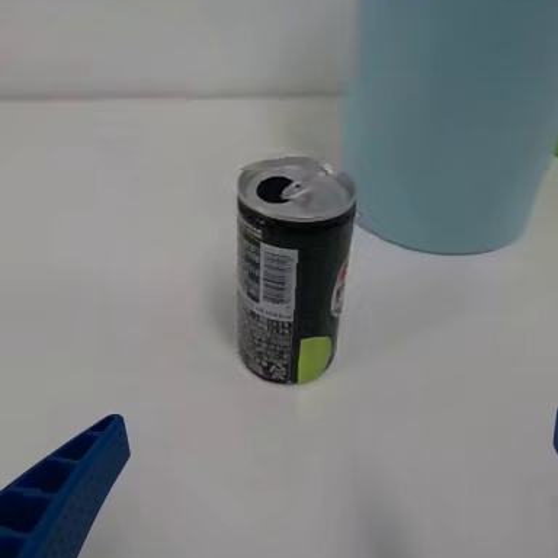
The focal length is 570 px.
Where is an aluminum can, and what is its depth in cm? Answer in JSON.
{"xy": [295, 271], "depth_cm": 24.7}
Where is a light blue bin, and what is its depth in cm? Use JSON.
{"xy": [480, 45], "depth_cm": 31.3}
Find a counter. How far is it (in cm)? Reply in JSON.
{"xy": [146, 234], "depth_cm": 39.3}
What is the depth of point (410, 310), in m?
0.352
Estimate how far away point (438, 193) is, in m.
0.375
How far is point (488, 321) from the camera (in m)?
0.348
